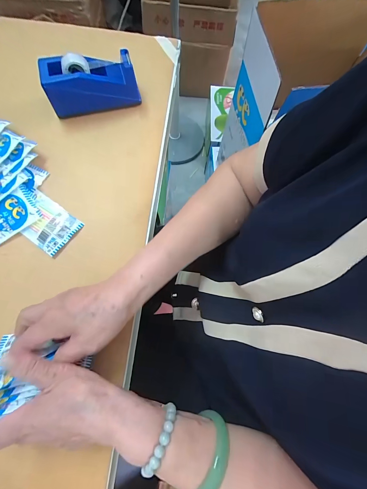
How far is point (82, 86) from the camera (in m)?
0.39
